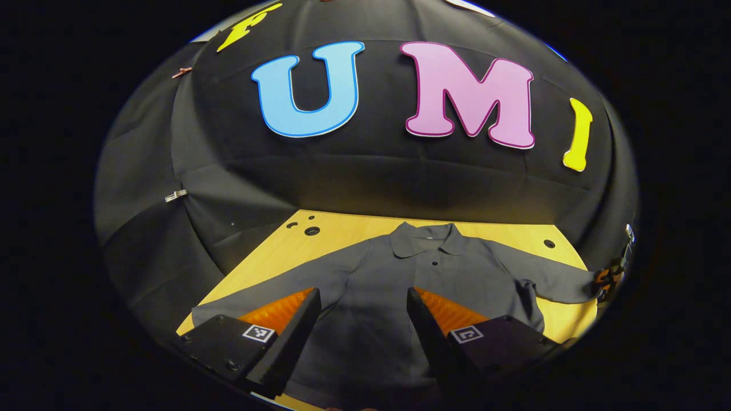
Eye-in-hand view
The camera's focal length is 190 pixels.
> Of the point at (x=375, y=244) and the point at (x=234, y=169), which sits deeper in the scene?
My answer is the point at (x=234, y=169).
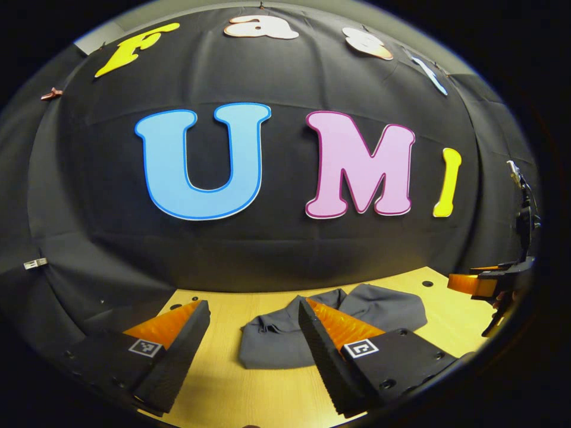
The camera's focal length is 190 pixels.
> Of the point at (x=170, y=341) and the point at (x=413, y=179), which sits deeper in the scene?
My answer is the point at (x=413, y=179).
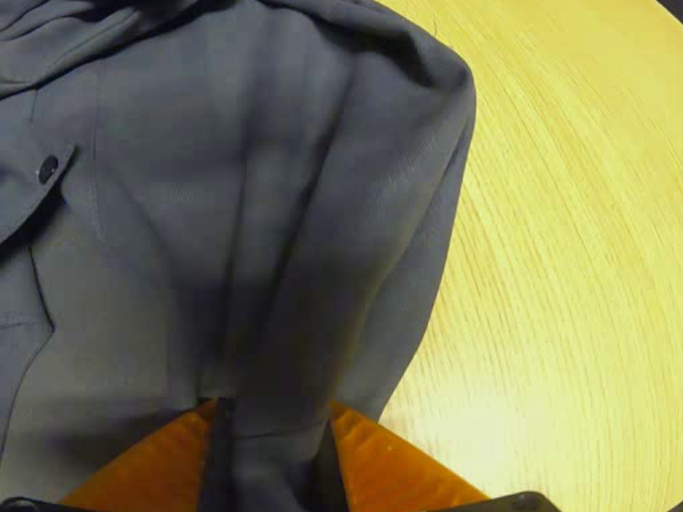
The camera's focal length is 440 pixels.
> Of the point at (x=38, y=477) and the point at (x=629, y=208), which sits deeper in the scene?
My answer is the point at (x=629, y=208).
